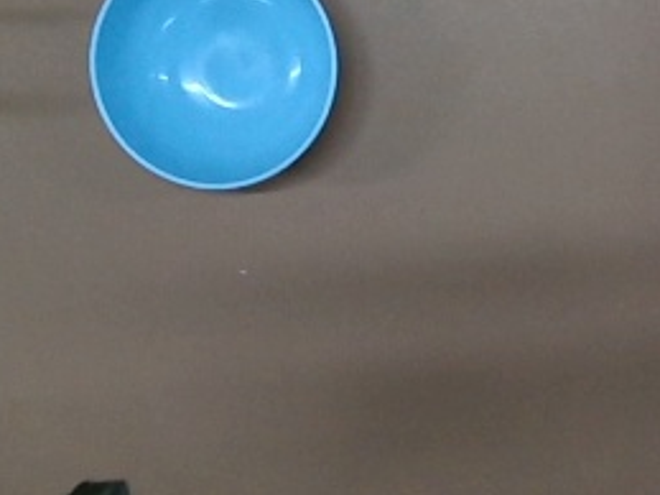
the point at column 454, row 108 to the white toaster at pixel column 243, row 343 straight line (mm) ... no white toaster visible
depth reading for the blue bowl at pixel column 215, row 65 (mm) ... 578
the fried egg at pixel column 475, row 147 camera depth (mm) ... not visible
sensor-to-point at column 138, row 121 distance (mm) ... 570
